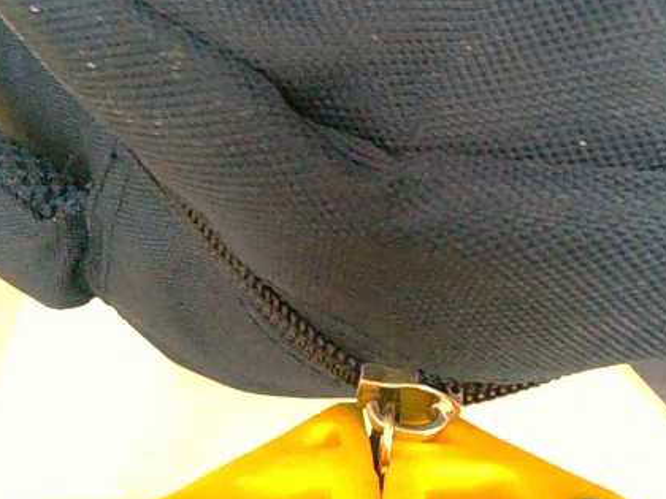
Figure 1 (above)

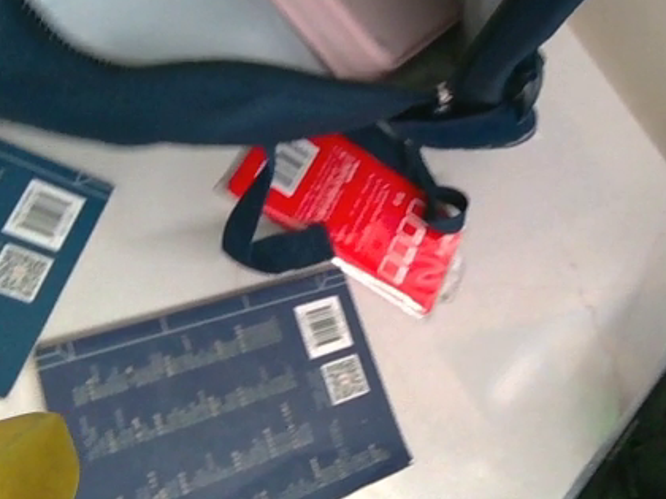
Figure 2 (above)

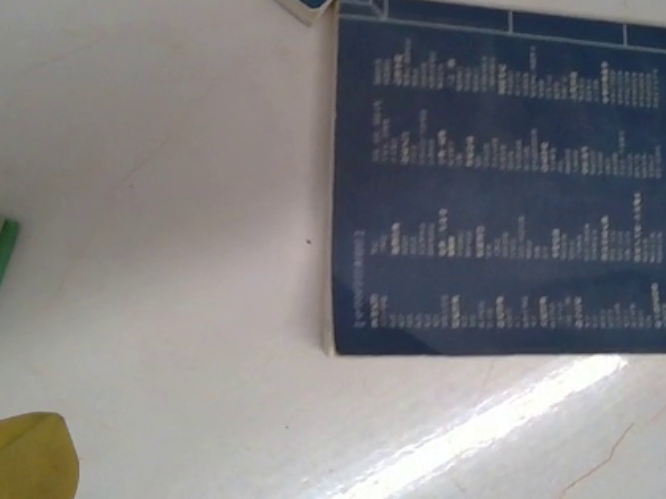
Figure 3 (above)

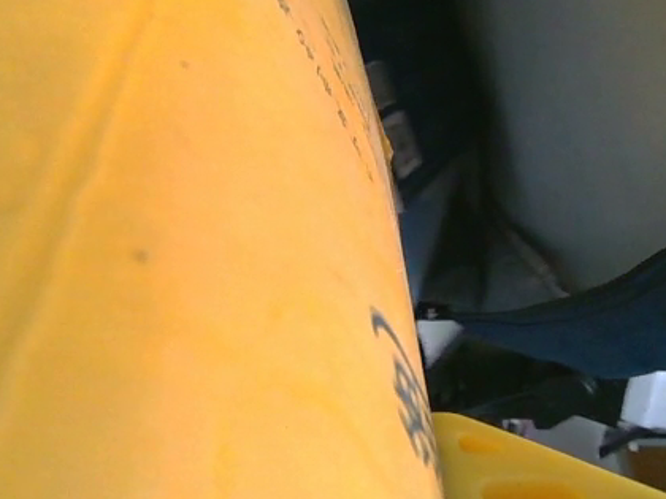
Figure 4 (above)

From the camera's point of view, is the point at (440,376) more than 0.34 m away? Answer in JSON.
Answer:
{"answer": true}
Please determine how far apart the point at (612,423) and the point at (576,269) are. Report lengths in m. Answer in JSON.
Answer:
{"answer_m": 0.175}
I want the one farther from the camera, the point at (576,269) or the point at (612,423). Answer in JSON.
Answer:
{"answer": "point at (612,423)"}
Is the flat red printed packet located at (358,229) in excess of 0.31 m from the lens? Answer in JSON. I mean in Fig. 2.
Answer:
{"answer": true}
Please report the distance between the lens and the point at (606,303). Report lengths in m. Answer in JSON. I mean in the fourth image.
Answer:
{"answer_m": 0.215}
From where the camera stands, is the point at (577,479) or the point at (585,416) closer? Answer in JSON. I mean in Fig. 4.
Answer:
{"answer": "point at (577,479)"}
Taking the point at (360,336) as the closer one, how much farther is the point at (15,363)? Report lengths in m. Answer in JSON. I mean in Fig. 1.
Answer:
{"answer_m": 0.150}
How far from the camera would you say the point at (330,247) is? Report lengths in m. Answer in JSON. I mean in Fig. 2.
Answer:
{"answer_m": 0.410}
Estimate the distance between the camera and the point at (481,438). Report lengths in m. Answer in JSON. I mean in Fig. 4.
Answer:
{"answer_m": 0.080}
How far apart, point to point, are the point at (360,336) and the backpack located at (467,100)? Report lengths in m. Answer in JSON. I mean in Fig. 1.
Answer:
{"answer_m": 0.032}
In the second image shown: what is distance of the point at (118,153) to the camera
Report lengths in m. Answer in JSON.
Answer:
{"answer_m": 0.380}
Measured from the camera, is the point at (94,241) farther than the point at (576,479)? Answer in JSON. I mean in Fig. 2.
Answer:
{"answer": false}
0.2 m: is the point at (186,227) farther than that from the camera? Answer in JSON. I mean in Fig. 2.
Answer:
{"answer": true}
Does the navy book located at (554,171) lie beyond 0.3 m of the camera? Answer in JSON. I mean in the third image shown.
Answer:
{"answer": false}
